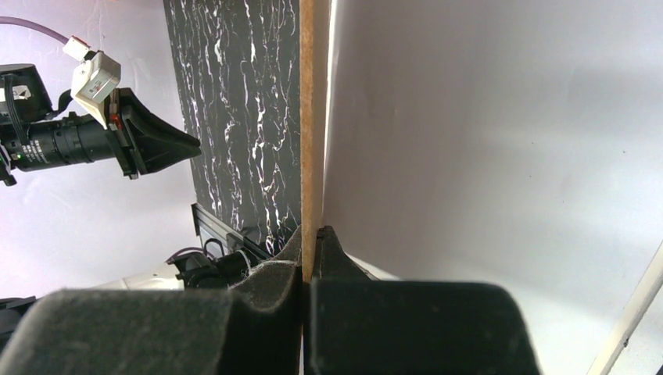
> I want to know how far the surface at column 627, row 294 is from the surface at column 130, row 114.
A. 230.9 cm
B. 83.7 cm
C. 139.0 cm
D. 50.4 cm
D. 50.4 cm
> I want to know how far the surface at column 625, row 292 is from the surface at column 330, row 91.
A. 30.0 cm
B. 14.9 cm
A. 30.0 cm
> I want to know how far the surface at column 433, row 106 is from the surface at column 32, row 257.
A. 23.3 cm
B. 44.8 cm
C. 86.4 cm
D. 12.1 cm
C. 86.4 cm
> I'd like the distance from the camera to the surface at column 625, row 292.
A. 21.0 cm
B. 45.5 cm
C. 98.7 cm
A. 21.0 cm
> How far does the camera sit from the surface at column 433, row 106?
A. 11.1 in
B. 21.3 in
A. 11.1 in
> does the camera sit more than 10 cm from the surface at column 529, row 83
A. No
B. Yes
B. Yes
